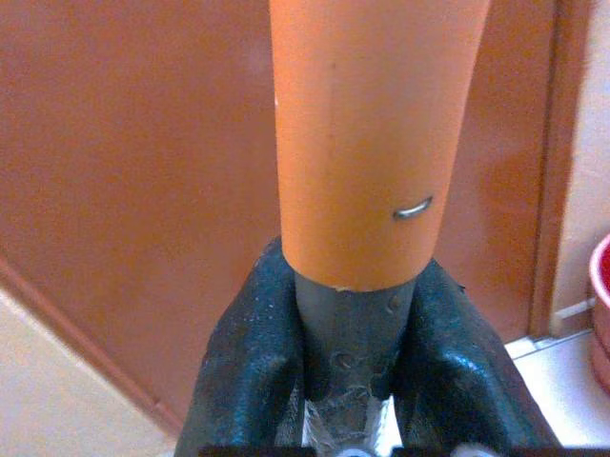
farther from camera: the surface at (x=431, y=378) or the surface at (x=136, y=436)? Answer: The surface at (x=136, y=436)
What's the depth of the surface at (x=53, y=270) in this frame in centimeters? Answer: ~53.6 centimetres
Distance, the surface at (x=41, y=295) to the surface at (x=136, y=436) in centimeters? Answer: ~40.9 centimetres
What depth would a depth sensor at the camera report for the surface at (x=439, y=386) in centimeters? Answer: ~6.1 centimetres
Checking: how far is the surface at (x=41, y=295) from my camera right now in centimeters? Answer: ~55.5 centimetres
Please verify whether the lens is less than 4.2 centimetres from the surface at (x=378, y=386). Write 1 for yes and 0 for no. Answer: 0
